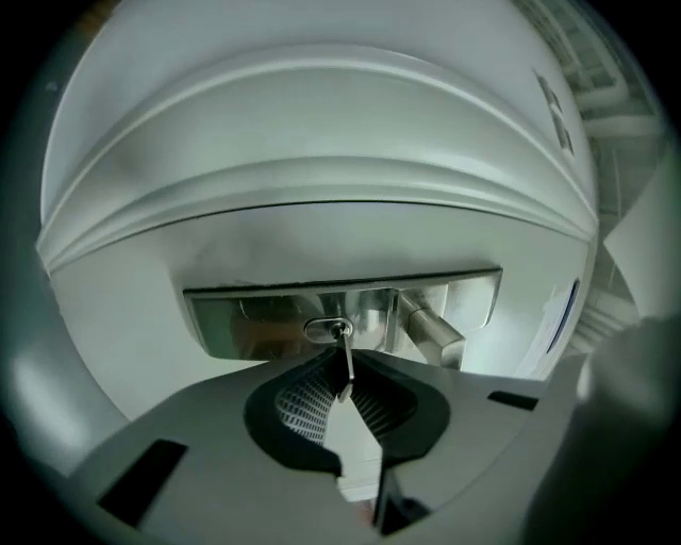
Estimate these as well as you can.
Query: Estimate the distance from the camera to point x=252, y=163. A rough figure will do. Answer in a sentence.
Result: Its depth is about 9 cm.
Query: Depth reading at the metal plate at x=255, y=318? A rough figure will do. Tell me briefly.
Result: Depth: 11 cm.
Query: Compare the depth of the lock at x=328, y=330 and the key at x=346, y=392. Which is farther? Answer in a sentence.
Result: It's the lock.
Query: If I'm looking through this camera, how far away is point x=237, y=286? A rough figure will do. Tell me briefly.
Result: Roughly 12 cm from the viewpoint.
